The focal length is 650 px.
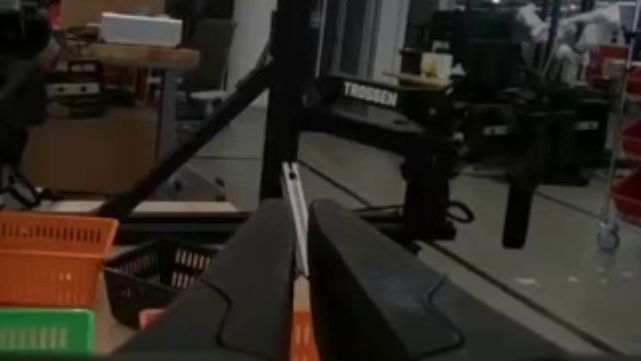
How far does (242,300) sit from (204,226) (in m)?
0.796

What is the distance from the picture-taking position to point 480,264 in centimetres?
323.5

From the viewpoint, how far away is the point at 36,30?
1.919 feet

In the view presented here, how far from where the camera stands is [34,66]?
55.1 cm

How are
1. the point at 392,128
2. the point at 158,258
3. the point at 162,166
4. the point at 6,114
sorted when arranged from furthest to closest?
the point at 392,128 > the point at 162,166 > the point at 158,258 > the point at 6,114

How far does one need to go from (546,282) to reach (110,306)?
2.774m

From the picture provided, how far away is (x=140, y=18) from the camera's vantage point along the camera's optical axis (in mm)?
2231

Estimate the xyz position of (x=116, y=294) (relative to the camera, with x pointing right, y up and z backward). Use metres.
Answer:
(-0.189, -0.105, -0.591)

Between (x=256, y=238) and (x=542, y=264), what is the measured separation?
135.60 inches

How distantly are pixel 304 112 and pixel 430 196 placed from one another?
222 mm

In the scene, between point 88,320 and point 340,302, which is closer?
point 340,302

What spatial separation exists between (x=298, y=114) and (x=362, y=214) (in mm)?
198

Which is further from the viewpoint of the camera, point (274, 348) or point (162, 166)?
point (162, 166)

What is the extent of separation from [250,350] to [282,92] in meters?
0.781

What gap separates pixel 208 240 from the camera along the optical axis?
0.836m

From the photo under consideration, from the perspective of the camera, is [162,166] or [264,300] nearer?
[264,300]

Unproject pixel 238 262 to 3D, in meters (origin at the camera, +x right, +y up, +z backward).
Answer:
(-0.010, -0.010, -0.080)

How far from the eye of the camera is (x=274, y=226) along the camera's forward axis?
0.094m

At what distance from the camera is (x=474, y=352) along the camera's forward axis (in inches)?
2.46

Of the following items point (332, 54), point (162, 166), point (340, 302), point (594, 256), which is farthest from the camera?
point (332, 54)

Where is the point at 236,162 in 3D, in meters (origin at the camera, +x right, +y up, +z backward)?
(-0.513, 0.111, -3.888)

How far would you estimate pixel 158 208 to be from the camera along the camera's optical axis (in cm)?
87.4

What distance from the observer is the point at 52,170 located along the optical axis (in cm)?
236.2
